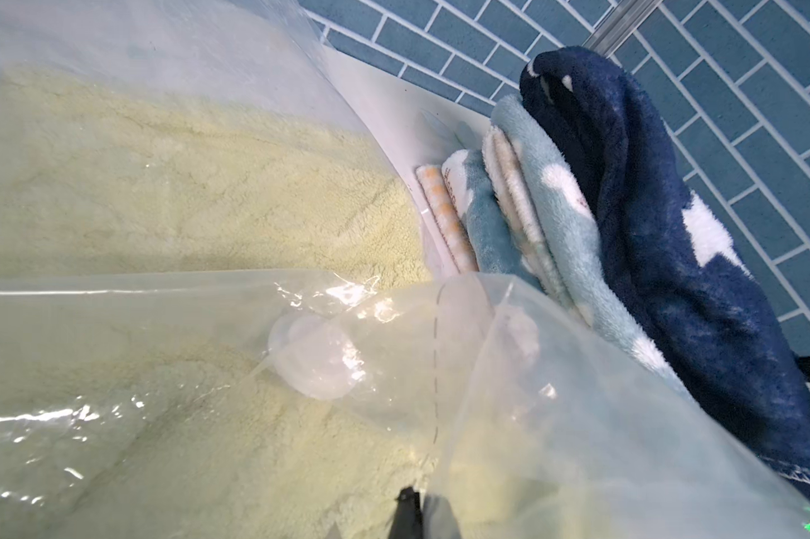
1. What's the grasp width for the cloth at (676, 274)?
9.2 cm
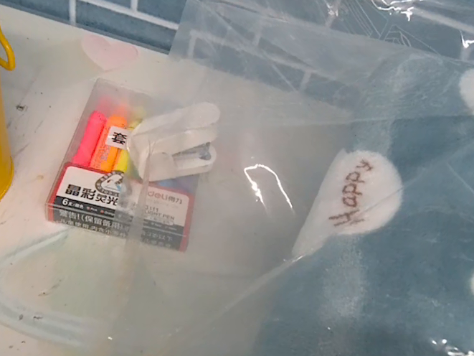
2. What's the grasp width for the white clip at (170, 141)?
6.6 cm
